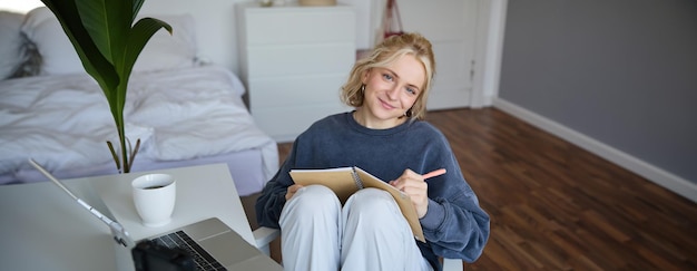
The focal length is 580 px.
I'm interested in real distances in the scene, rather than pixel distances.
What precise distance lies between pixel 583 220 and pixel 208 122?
68.0 inches

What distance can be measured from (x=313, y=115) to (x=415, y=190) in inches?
94.2

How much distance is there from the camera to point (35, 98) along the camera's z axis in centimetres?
261

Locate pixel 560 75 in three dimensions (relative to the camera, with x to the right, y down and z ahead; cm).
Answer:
(135, -38, 369)

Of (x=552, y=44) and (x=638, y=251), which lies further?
(x=552, y=44)

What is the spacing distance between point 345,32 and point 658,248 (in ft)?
6.60

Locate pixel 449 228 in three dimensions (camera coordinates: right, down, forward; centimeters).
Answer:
(22, 21, 129)

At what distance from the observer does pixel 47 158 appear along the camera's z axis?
80.4 inches

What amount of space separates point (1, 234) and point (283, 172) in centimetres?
65

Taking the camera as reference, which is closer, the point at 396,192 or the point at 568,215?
the point at 396,192

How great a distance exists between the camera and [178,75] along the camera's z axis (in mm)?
3078

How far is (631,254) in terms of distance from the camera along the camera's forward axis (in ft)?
7.75

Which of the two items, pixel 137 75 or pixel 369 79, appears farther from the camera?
pixel 137 75

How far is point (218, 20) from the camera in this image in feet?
12.0

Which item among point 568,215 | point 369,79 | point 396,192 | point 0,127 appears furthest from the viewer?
point 568,215

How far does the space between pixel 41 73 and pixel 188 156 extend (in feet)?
4.56

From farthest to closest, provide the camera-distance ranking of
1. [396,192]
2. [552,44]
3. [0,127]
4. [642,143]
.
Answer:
[552,44] > [642,143] > [0,127] > [396,192]

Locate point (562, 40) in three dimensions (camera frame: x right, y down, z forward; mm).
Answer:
(1341, -592, 3635)

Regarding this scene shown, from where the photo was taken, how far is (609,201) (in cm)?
284

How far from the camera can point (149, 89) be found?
282 centimetres

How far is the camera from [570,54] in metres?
3.58

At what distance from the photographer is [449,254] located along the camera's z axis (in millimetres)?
1337

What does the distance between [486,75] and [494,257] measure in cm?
232
